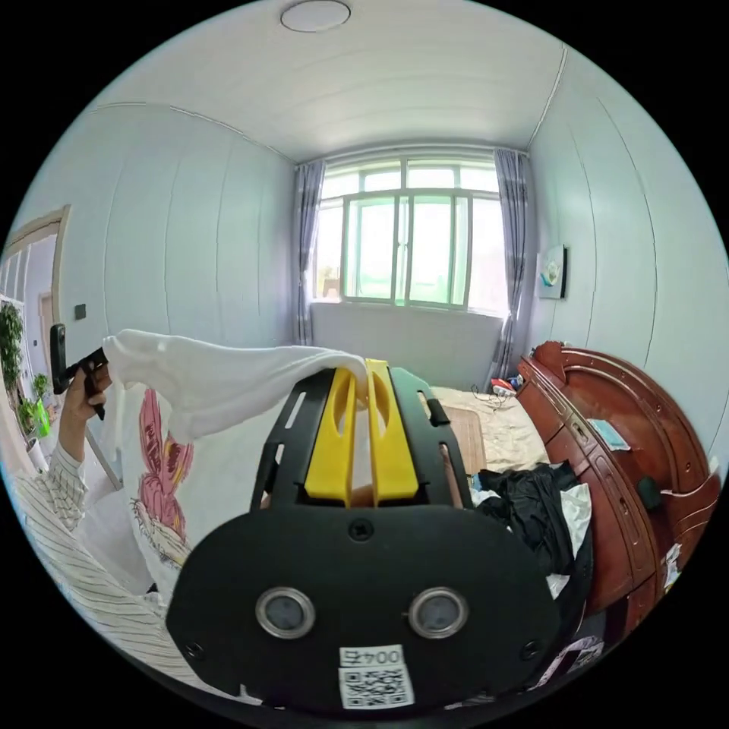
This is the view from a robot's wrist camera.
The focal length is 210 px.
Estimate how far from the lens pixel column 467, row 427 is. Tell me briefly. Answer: 1.22 m.
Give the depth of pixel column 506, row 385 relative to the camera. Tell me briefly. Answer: Looks like 1.68 m.
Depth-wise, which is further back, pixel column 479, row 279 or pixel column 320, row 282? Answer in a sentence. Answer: It's pixel column 320, row 282.
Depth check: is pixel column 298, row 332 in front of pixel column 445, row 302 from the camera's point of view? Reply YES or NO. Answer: NO
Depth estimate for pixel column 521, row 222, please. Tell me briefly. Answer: Estimated at 1.45 m.
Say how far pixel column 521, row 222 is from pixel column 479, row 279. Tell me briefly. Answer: Best guess: 0.78 m.
